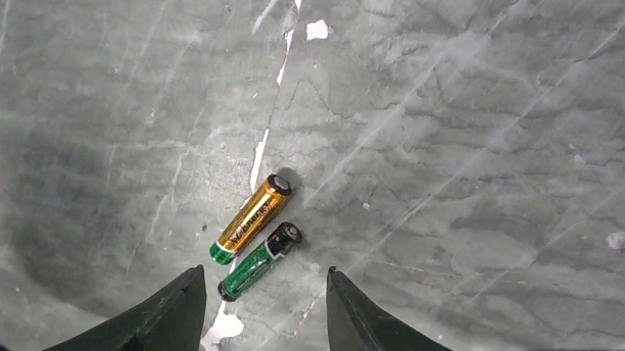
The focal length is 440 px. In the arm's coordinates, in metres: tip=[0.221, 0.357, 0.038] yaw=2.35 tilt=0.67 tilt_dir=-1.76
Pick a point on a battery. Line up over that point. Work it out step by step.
Battery: pixel (286, 236)
Spot straight below the gripper: (288, 256)
Error right in the image ≈ -0.001 m
Error up in the image ≈ 0.008 m
Image right, in the arm's axes = (cos(yaw), sin(yaw)) = (cos(2.35), sin(2.35)) = (-0.703, 0.711)
Image up, in the arm's axes = (-sin(yaw), cos(yaw)) = (-0.711, -0.703)
Move = error right × image right + error up × image up = -0.001 × (-0.703, 0.711) + 0.008 × (-0.711, -0.703) = (-0.005, -0.006) m
Goal = tip + move = (0.221, 0.357) + (-0.005, -0.006) = (0.216, 0.351) m
Distance to move = √((-0.005)² + (-0.006)²) = 0.008 m
Lined up to begin with (within 0.02 m)? 0.008 < 0.02, so yes
